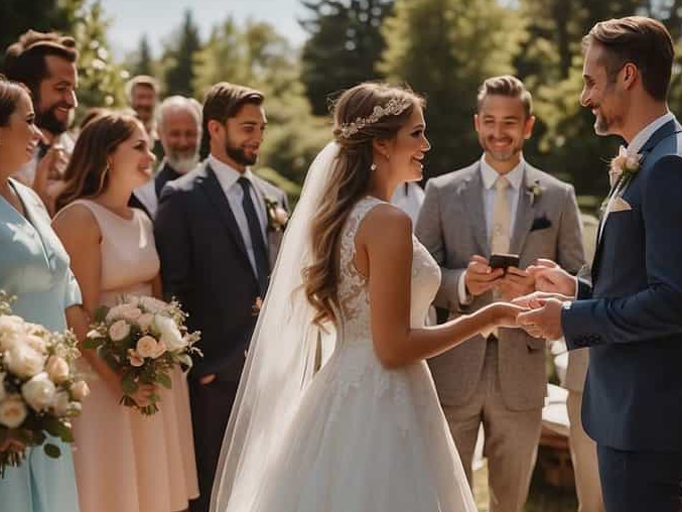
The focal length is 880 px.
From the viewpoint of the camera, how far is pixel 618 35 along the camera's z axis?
3.43 metres

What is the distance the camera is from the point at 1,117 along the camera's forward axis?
4.18 m

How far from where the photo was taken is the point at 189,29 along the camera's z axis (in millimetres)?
55015

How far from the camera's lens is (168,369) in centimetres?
446

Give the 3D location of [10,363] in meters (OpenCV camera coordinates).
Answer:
(-1.16, 0.38, 3.19)

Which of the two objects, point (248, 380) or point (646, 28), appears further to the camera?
point (248, 380)

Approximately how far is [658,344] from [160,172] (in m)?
5.24

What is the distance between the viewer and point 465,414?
5.15 metres

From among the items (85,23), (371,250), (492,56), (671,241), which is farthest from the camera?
(492,56)

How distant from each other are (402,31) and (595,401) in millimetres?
28383

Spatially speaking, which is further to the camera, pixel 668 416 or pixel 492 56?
pixel 492 56

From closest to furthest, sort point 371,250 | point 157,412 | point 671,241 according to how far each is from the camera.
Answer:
point 671,241 < point 371,250 < point 157,412

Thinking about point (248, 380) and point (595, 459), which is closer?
point (248, 380)

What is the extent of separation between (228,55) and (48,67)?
139 ft

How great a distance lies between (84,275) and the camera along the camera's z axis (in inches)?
189

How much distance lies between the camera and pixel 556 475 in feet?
26.7

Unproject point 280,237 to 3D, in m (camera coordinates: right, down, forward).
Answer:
(-0.41, -0.13, 6.07)

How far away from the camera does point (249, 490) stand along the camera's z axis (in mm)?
4074

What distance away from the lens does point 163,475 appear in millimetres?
4844

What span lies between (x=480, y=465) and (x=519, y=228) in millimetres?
4118

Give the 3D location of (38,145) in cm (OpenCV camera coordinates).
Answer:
(-197, -72, 593)

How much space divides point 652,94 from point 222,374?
3142 mm

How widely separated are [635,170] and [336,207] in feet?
4.34
